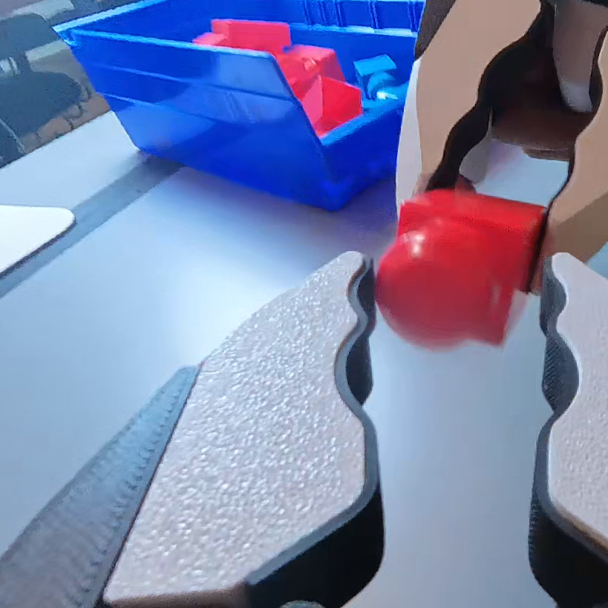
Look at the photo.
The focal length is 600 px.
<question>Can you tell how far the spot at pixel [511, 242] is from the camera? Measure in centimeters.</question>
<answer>13.0 centimeters</answer>
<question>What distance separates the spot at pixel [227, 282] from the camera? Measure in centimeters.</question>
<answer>35.9 centimeters</answer>
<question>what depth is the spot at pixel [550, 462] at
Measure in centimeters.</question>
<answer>7.2 centimeters</answer>
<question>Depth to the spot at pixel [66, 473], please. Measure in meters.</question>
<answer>0.273 meters</answer>
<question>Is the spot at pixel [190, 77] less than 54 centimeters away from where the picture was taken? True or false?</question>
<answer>true</answer>
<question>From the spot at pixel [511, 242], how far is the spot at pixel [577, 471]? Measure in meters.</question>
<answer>0.071 meters</answer>
